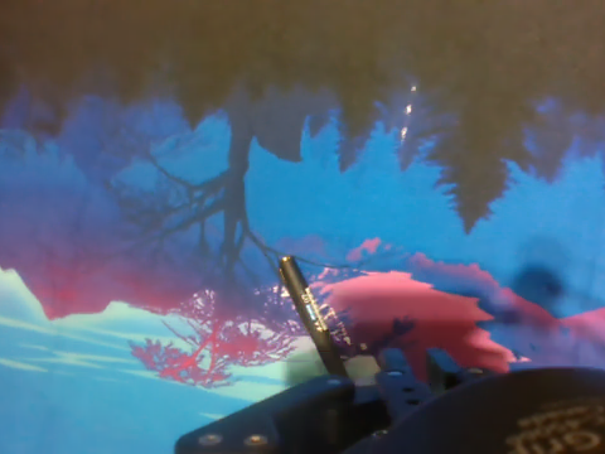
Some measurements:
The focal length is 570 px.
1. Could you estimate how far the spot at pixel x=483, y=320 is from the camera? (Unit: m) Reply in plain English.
The z-distance from the camera to the spot at pixel x=483, y=320 is 0.367m.
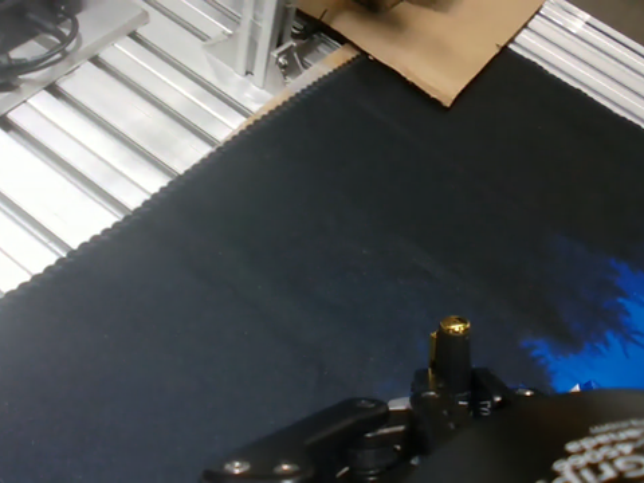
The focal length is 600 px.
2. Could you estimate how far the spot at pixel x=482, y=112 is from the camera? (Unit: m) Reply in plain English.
The z-distance from the camera to the spot at pixel x=482, y=112 is 0.558m.
